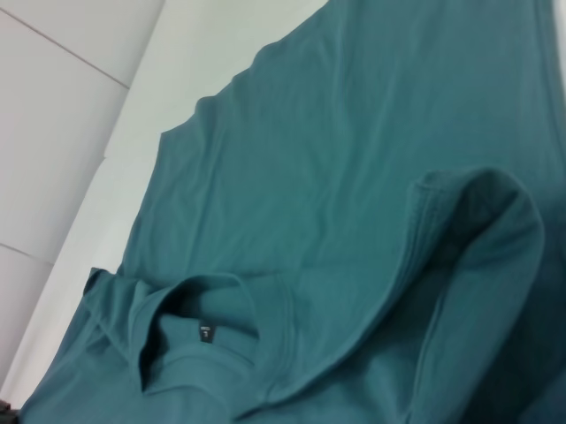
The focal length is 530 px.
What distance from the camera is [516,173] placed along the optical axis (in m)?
0.282

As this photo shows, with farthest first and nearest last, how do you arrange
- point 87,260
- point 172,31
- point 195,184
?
1. point 172,31
2. point 87,260
3. point 195,184

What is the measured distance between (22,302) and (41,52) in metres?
0.486

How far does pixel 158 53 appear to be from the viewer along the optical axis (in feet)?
3.408

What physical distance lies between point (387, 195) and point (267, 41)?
0.336 m

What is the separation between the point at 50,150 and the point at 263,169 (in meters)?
0.735

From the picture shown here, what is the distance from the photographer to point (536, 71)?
295mm

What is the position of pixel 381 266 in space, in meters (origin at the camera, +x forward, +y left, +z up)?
(0.312, -0.055, -0.030)

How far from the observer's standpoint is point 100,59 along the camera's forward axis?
3.733 feet

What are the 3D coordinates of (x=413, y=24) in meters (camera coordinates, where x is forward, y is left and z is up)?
(0.389, -0.090, 0.138)

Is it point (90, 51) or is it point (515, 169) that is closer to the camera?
point (515, 169)

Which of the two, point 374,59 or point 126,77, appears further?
point 126,77

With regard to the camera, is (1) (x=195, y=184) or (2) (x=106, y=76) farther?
(2) (x=106, y=76)

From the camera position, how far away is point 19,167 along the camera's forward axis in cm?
101.8

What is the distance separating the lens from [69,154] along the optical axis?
1.078 meters

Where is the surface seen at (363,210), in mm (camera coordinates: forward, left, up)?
(346, -49, 3)

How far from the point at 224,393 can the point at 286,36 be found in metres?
0.366

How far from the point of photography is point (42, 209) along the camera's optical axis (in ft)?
3.393

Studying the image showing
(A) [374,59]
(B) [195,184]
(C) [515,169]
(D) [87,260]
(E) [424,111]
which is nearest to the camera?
(C) [515,169]

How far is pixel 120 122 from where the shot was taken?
1047mm

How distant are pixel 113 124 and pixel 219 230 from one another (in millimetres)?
743

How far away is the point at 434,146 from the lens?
1.071 feet

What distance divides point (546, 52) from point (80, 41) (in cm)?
103.3
